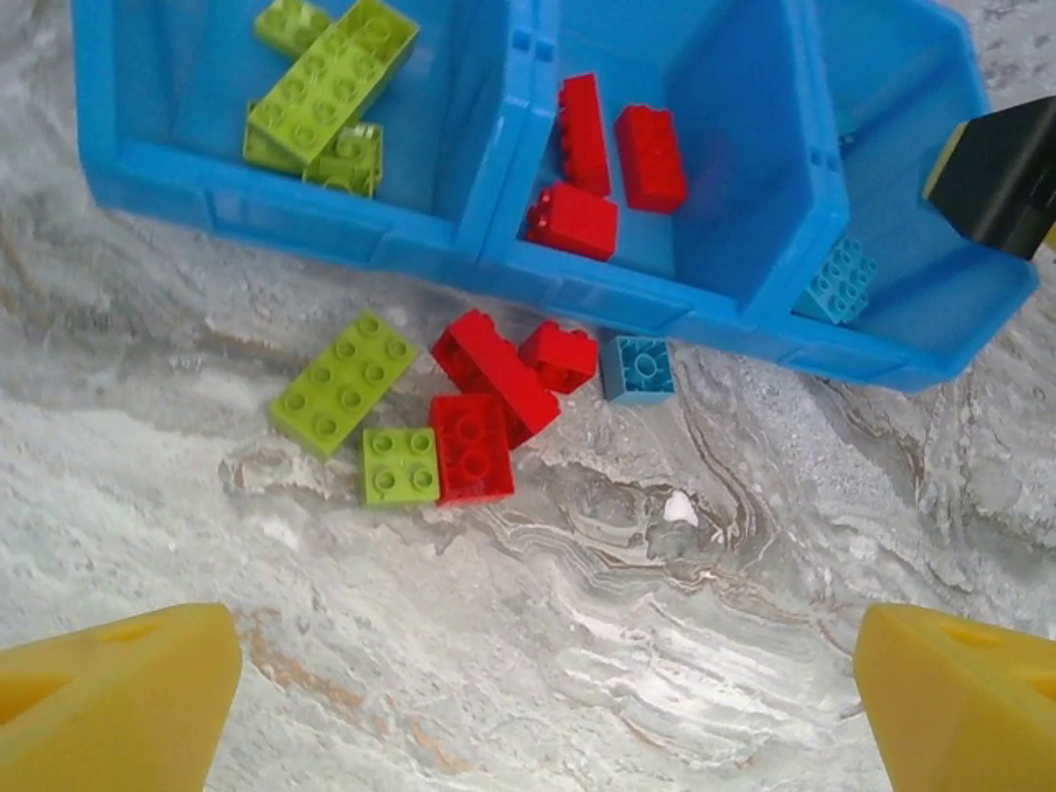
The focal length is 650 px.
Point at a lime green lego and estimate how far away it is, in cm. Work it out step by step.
Pixel: (339, 388)
Edges: (292, 438), (396, 334)
Size in the image = sqrt((396 - 292)^2 + (438 - 334)^2) = 147 px
Real size: about 6.5 cm
Depth = focal length * real size / size in the image = 650 * 6.5 / 147 = 28.7 cm
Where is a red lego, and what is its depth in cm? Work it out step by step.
Pixel: (650, 157)
Edges: (643, 105), (660, 211)
Size in the image = sqrt((660 - 643)^2 + (211 - 105)^2) = 107 px
Real size: about 6.8 cm
Depth = focal length * real size / size in the image = 650 * 6.8 / 107 = 41.3 cm
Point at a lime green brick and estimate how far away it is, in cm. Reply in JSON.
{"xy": [287, 25], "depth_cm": 33.2}
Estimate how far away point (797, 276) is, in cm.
32.2
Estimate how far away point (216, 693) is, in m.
0.089
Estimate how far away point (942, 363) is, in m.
0.387
